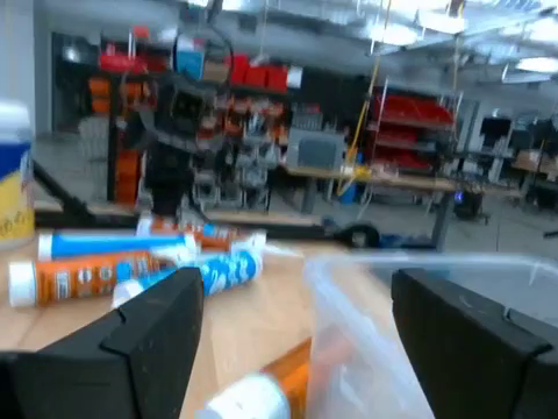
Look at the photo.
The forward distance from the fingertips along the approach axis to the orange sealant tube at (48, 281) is 27.8 centimetres.
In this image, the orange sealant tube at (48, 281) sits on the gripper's left.
